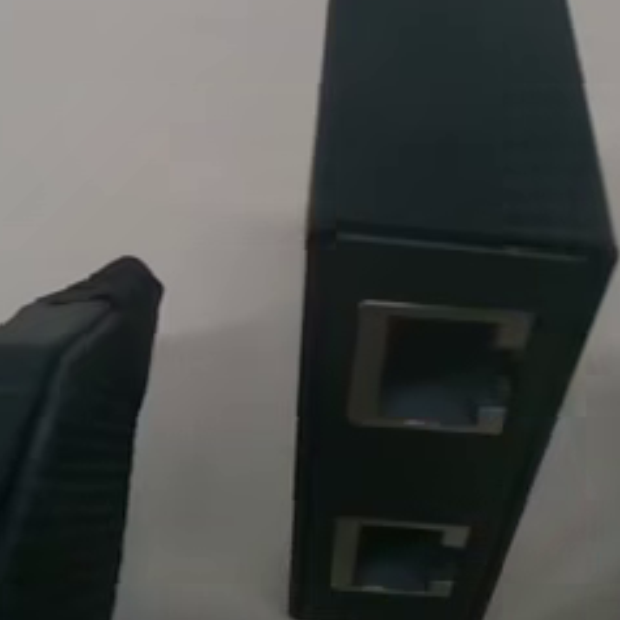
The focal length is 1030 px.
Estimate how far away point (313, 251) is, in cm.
6.7
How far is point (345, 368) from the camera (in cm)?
7.2
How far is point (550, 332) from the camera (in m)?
0.070
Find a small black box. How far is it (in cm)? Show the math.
Position in the image: (446, 233)
Edges: (305, 244), (614, 260)
Size in the image = √((614 - 305)² + (260 - 244)²) = 309 px
Physical size ≈ 2.0 cm
Distance = focal length · physical size / size in the image = 1030 · 2.0 / 309 = 6.7 cm
